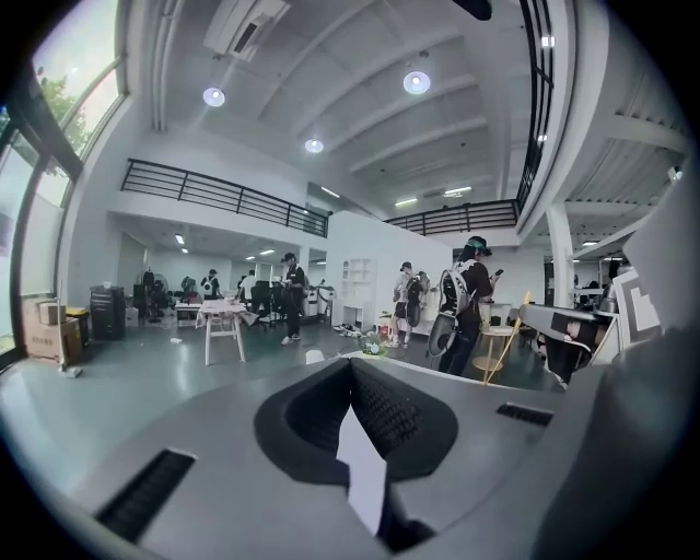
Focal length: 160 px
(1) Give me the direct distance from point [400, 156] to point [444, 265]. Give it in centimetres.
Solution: 674.2 centimetres.
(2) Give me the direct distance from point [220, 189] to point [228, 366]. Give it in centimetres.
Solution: 583.5 centimetres.
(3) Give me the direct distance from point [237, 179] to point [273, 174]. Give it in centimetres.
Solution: 161.1 centimetres.
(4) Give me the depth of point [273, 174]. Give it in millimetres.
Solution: 6204 millimetres.
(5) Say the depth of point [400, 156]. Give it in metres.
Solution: 7.790 metres.
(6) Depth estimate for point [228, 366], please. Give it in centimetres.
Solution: 244.3 centimetres.
